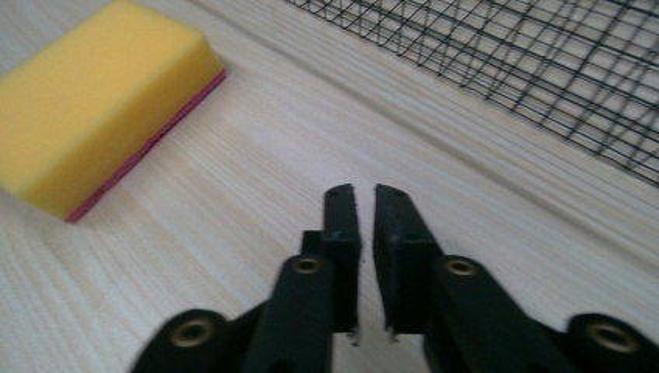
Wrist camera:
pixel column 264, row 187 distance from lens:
15.6 cm
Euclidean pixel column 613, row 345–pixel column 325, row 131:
13.4 cm
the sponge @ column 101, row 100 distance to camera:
14.9 cm
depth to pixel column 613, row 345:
5.1 cm
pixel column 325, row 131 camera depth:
16.6 cm
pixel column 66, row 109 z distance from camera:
14.7 cm
